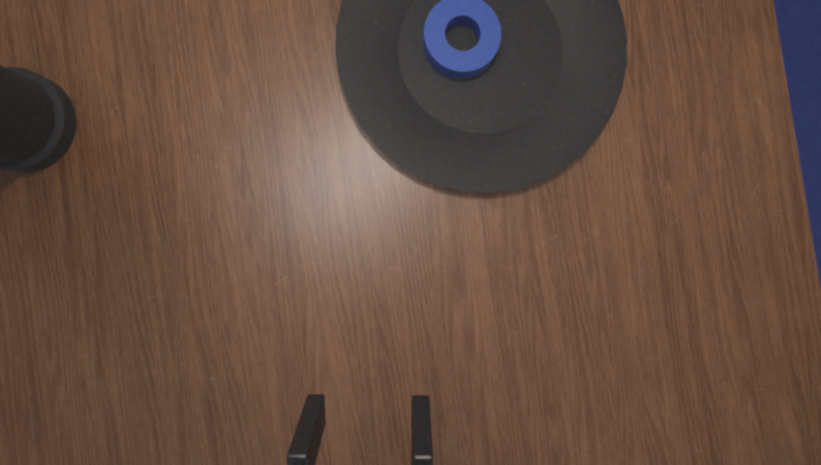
To be level with the roll of tape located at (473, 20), the gripper must still advance 328 mm.
Relative to where the gripper currently aims, the roll of tape lies 73 mm to the right and 173 mm up.
The axial distance from the jaws to the plate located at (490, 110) is 324 mm.
The horizontal and vertical correction to target the plate is 90 mm to the right and 95 mm up.
Pixel (382, 453) lies ahead of the gripper tips, along the gripper axis, by 233 mm.
